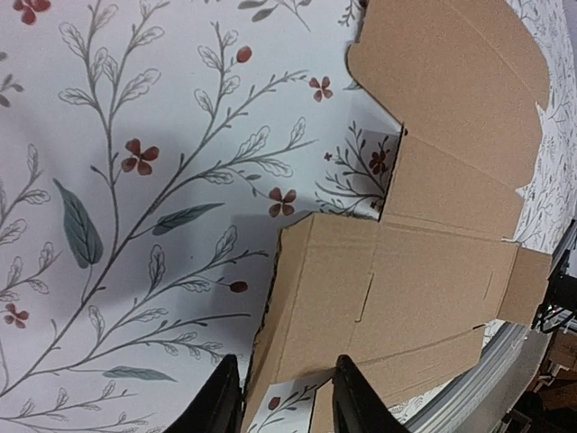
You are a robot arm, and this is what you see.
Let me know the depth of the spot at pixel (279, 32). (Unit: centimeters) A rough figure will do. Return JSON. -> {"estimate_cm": 12}
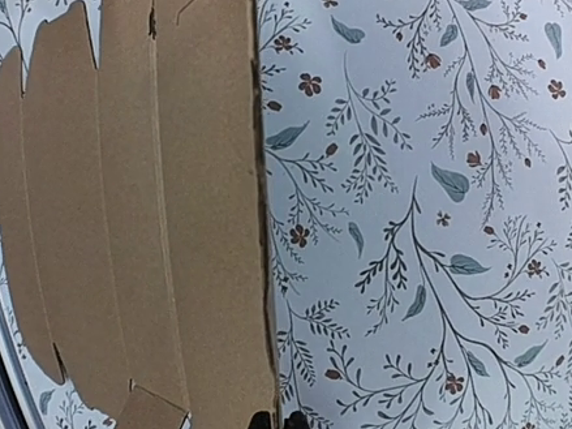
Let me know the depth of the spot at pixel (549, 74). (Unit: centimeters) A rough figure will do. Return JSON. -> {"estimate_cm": 30}
